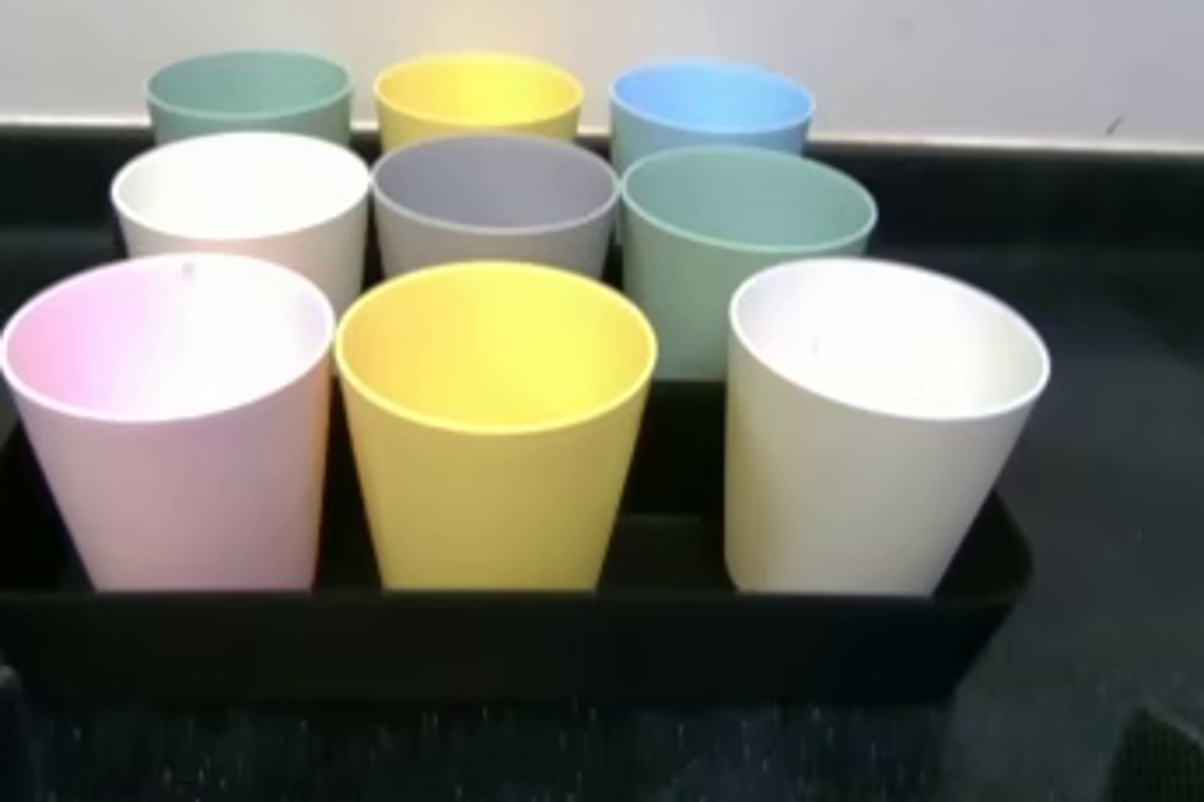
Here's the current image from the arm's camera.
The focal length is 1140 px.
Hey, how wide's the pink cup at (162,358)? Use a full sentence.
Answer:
To fit around the pink cup at (162,358), the fingers should spread 0.064 meters.
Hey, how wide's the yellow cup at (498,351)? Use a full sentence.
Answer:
To fit around the yellow cup at (498,351), the fingers should spread 0.063 meters.
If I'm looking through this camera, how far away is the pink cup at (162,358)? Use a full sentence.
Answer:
Looking through the camera, the pink cup at (162,358) is about 0.286 meters away.
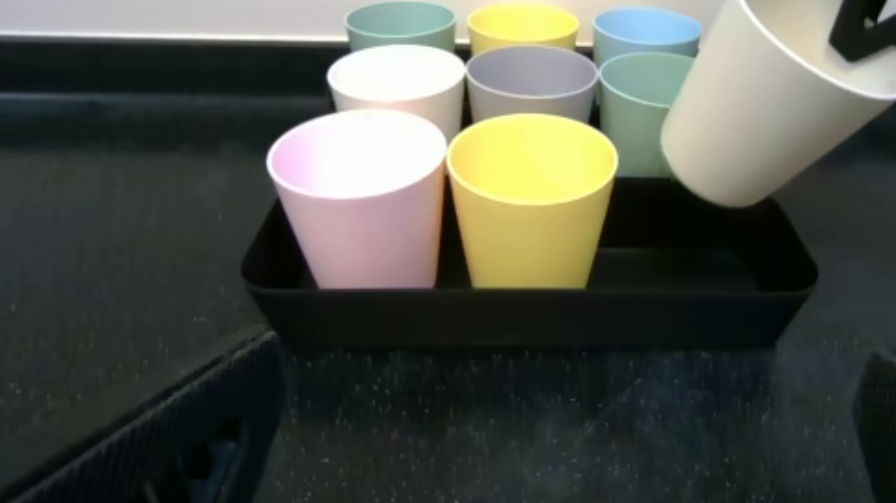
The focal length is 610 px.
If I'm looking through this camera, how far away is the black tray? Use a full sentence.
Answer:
Looking through the camera, the black tray is about 0.259 meters away.
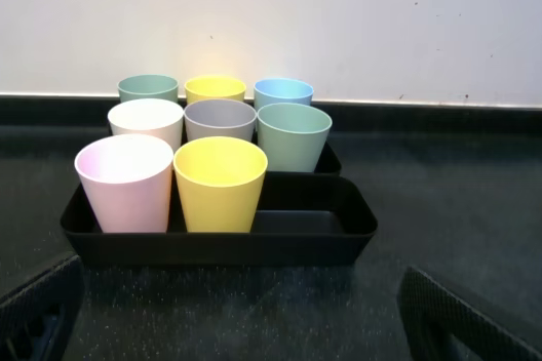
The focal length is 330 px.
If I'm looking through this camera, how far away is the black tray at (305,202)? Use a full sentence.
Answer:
Looking through the camera, the black tray at (305,202) is about 0.337 meters away.
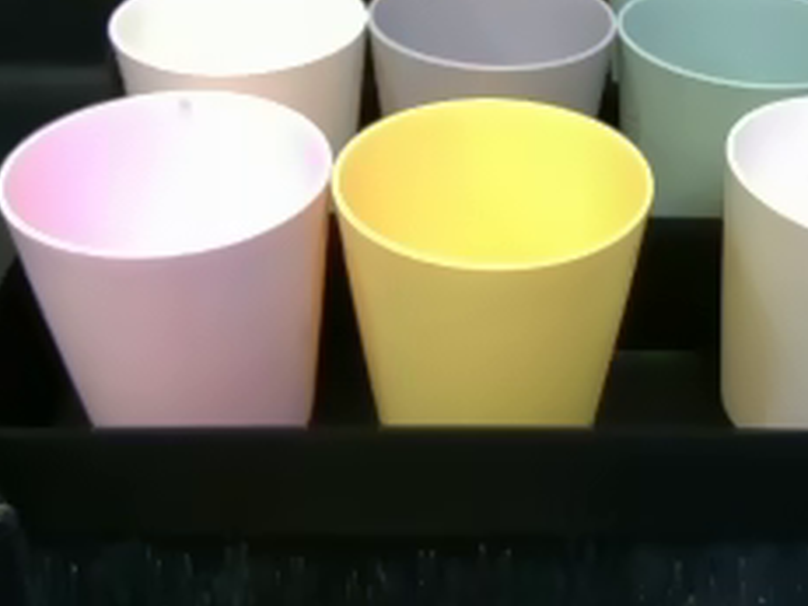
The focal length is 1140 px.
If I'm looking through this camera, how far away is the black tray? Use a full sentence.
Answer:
Looking through the camera, the black tray is about 0.266 meters away.
